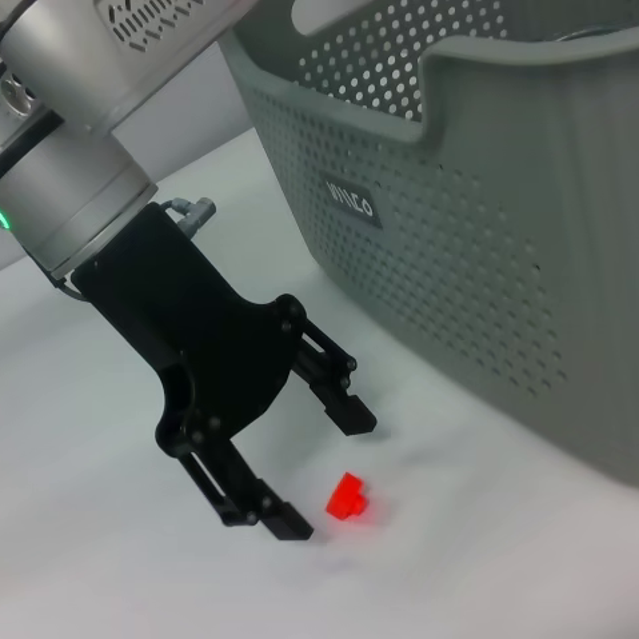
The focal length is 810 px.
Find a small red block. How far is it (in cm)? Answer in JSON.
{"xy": [352, 499], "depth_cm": 36.8}
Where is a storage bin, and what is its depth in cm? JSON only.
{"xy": [487, 266], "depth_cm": 30.9}
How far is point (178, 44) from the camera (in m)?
0.267
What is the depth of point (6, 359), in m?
0.640
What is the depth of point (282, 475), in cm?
41.5
